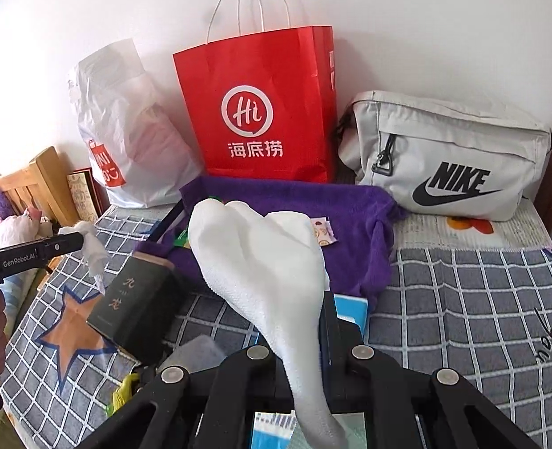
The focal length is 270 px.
For point (324, 180) and point (441, 240), which is farther from the camera? Reply in plain English. Comparing point (324, 180) with point (441, 240), the object at greater depth is point (324, 180).
Give the 3D distance separating point (332, 338) and point (324, 180). Give it in millimeters. Reply in plain English. Going straight from point (332, 338) to point (324, 180) covers 373 millimeters.
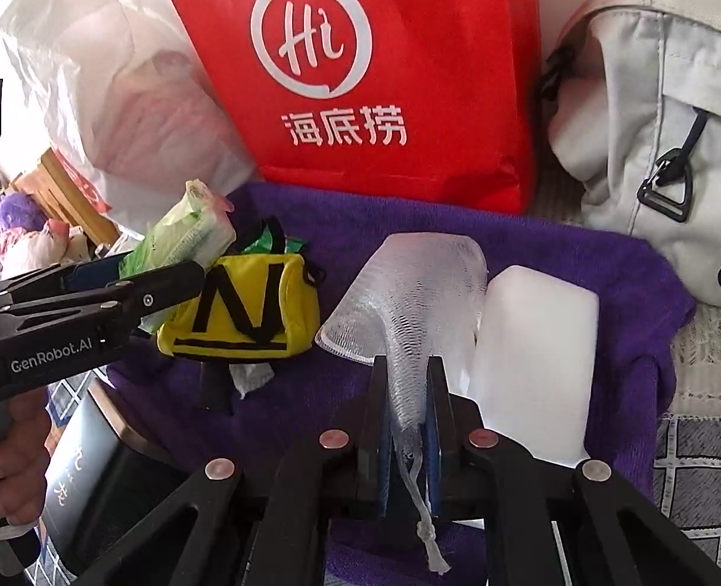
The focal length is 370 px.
For point (152, 232) and point (297, 468), which is farther from the camera? Reply in plain English. Comparing point (152, 232) with point (297, 468), the object at greater depth is point (152, 232).
Give the 3D distance separating point (375, 583) and point (132, 185). Give it in millimeters. Reply in plain English. Going straight from point (375, 583) to point (132, 185) covers 338 millimeters.
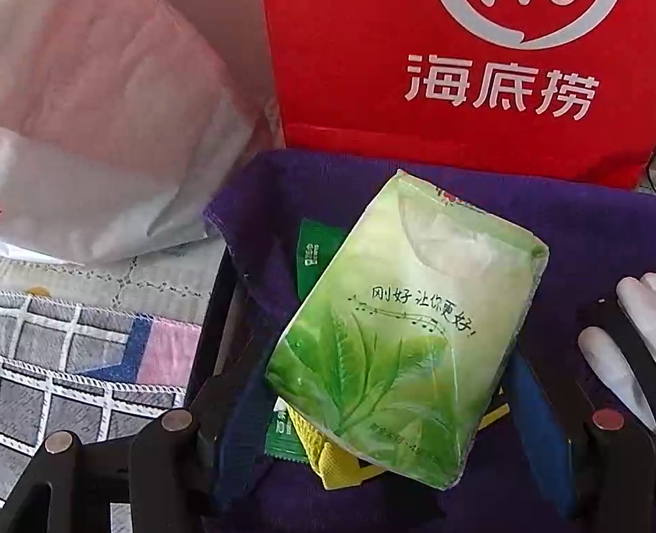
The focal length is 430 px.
For point (309, 305) and point (610, 290), which is farther from the camera? Reply in plain English. Comparing point (309, 305) with point (610, 290), the object at greater depth is point (610, 290).
Give the 3D distance separating point (309, 305) and point (145, 152). Give it in millimeters. Reply in plain English. Going straight from point (309, 305) to point (145, 152) covers 124 millimeters.
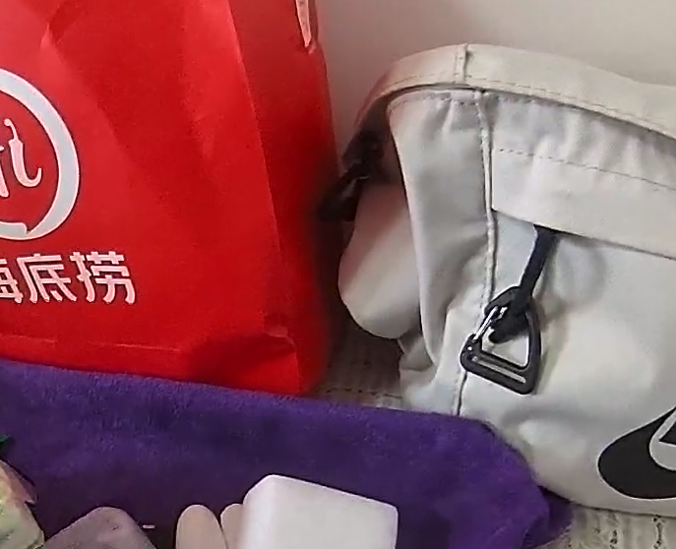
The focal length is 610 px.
For point (373, 366) and point (279, 163), which is farther from the camera? Reply in plain English. Comparing point (373, 366) with point (279, 163), the object at greater depth is point (373, 366).
Give the 3D distance separating point (93, 49) and point (524, 297). Give it in millimeters. Reply in plain English. Going straight from point (93, 49) to point (524, 297) covers 177 millimeters.
